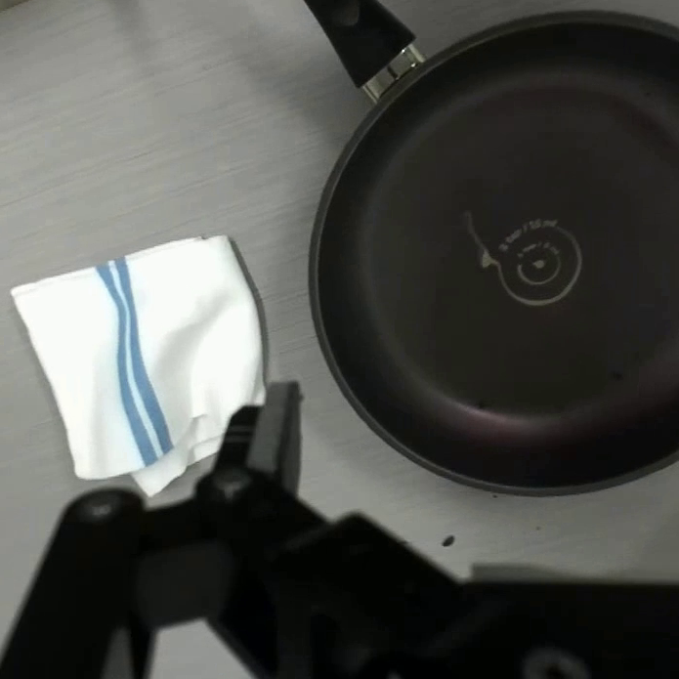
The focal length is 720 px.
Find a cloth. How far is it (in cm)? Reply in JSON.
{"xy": [142, 358], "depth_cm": 47.6}
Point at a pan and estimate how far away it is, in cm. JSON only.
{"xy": [563, 249], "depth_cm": 47.5}
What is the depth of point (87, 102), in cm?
46.8
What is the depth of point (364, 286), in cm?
47.9
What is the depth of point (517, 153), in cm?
45.5
